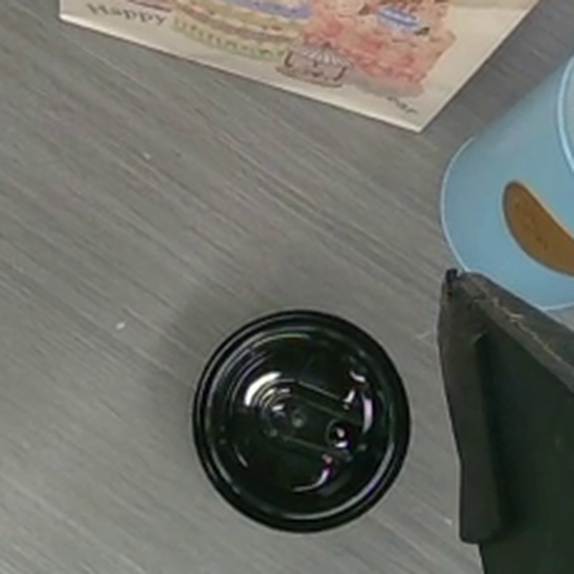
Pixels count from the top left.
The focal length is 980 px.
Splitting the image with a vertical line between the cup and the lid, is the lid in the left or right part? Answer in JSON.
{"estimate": "left"}
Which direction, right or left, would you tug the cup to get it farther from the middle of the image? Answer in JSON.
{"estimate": "right"}
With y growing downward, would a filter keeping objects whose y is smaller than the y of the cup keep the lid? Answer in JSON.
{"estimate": "no"}
